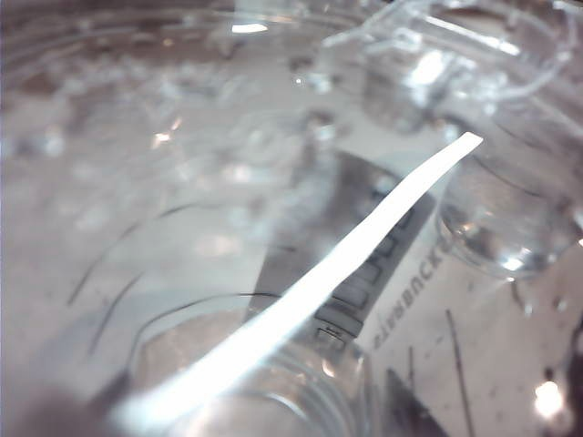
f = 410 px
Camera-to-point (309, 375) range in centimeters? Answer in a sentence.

Point (309, 375) sits about 16.2 centimetres away.

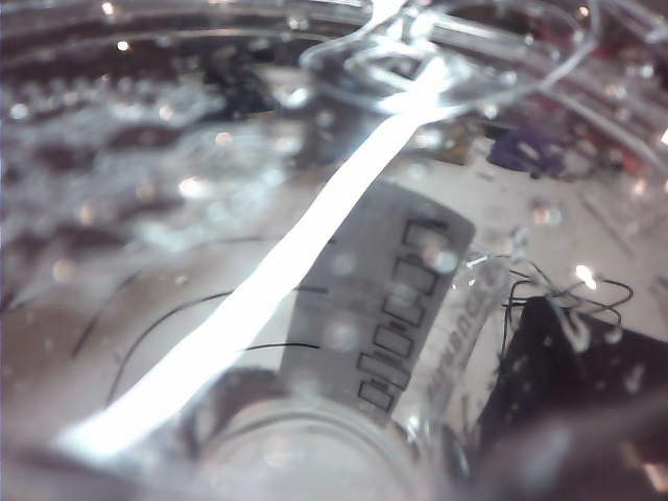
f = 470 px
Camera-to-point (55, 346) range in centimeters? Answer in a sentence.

Point (55, 346) sits about 40.7 centimetres away.

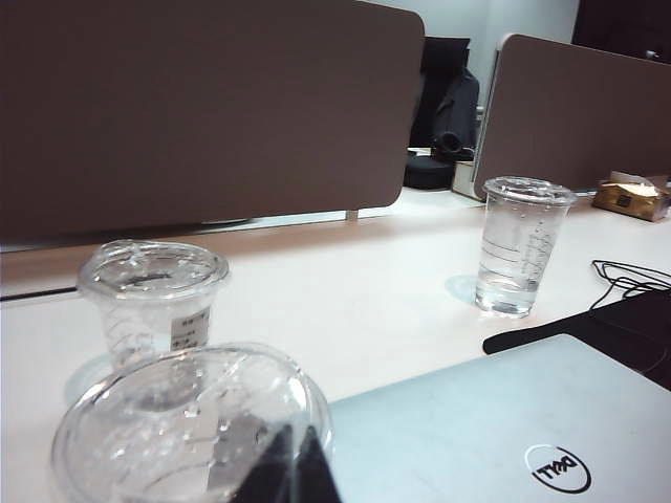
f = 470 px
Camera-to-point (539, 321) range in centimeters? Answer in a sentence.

Point (539, 321) sits about 56.3 centimetres away.

